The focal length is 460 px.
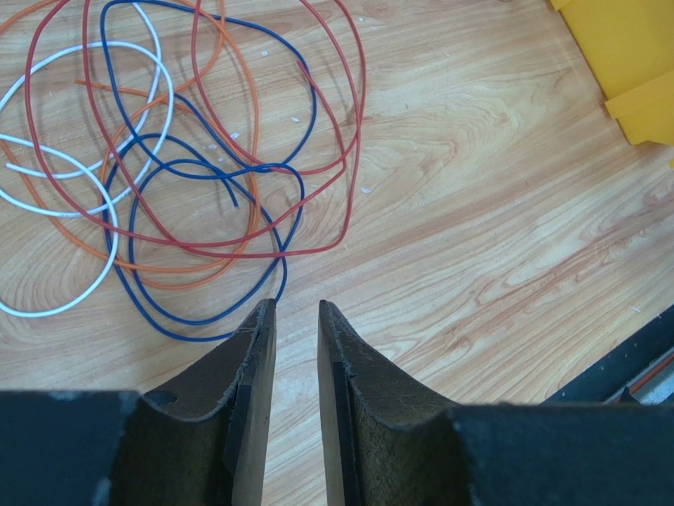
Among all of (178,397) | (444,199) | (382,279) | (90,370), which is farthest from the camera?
(444,199)

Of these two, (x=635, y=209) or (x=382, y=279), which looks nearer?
(x=382, y=279)

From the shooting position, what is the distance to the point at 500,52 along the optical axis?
1.049ft

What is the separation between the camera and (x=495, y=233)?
0.961 feet

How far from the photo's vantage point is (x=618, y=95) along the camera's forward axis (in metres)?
0.340

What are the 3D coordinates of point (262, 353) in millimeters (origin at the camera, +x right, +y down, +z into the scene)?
(-16, 22, 97)

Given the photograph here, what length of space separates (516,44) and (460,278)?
0.576 feet

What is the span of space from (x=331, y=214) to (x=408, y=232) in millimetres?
49

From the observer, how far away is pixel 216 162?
8.90 inches

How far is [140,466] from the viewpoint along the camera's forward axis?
32mm

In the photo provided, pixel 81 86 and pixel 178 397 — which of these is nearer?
pixel 178 397

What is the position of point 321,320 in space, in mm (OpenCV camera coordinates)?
(-4, 18, 124)

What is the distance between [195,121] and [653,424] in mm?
227

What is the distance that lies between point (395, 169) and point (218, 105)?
0.106 metres

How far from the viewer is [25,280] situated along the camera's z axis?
0.183 meters

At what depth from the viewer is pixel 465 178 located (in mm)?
290

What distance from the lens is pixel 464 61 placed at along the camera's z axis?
0.305 metres
